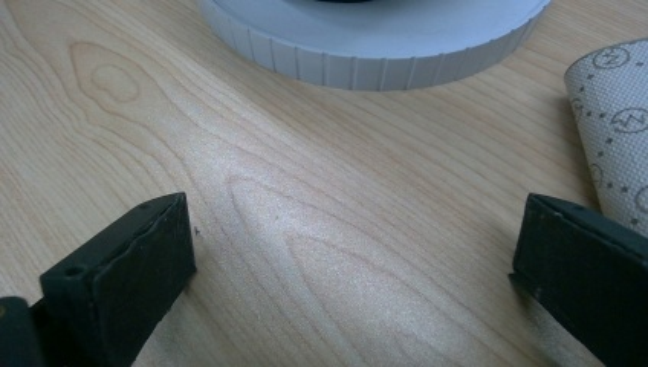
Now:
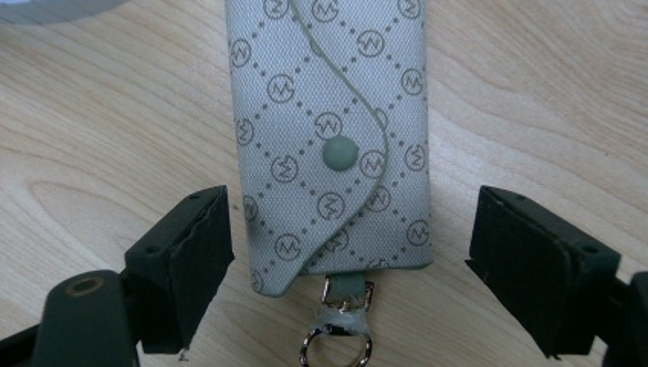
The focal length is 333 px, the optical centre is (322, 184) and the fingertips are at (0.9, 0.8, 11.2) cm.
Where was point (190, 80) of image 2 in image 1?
[505, 157]
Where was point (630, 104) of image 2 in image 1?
out of view
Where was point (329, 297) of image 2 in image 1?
out of view
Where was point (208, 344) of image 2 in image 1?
out of view
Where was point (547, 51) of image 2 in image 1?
out of view
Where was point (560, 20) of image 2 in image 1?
out of view
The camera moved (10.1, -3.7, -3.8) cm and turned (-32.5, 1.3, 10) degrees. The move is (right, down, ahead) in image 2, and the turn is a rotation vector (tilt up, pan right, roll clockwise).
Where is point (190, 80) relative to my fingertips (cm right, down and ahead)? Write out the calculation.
In image 1: (505, 157)
Lens distortion: small
With the camera's turn undone = (505, 157) rotated by (32.5, -1.3, -10) degrees = (517, -110)
Shift in x = 517 - 190 = 327 px
Pixels from centre = 517 - 322 = 195 px
Depth = (focal length · move right - pixels from centre · move ahead) / shift = (333 · 10.1 - 195 · (-3.8)) / 327 = (3363.3 - (-741)) / 327 = 4104.3 / 327 = 12.6 cm
Right of the camera = (x - centre x) · depth / focal length = (190 - 322) · 12.6 / 333 = -5.0 cm
Down from the camera = (y - centre y) · depth / focal length = (80 - 184) · 12.6 / 333 = -3.9 cm
From the fingertips = (right, down, depth) - fingertips = (-5.0, -3.9, 12.6) - (0.9, 0.8, 11.2) = (-5.9, -4.7, 1.4) cm
Would closing now pinch that exact spot? no
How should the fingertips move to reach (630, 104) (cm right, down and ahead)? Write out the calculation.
In image 1: out of view, so can't triangulate
Estimated depth ≈ 12.3 cm
Right of the camera = (x - centre x) · depth / focal length = (630 - 322) · 12.3 / 333 = 11.4 cm
Down from the camera = (y - centre y) · depth / focal length = (104 - 184) · 12.3 / 333 = -3.0 cm
From the fingertips = (right, down, depth) - fingertips = (11.4, -3.0, 12.3) - (0.9, 0.8, 11.2) = (10.5, -3.8, 1.1) cm
Would closing now pinch that exact spot? no
